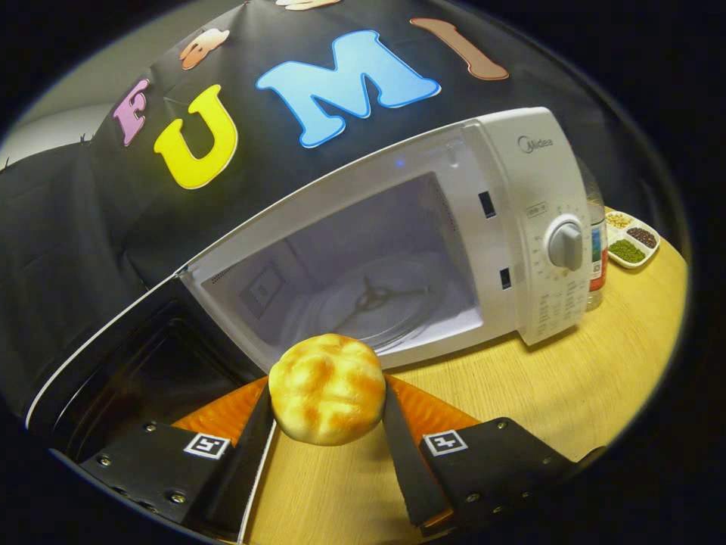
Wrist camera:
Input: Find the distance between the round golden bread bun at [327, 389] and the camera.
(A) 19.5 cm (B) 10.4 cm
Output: B
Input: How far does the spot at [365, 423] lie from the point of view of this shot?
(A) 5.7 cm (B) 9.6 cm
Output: B
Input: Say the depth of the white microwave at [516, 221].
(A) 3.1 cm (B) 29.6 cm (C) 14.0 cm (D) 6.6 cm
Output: C
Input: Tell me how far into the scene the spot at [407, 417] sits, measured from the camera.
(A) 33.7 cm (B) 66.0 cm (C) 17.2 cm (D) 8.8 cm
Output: D
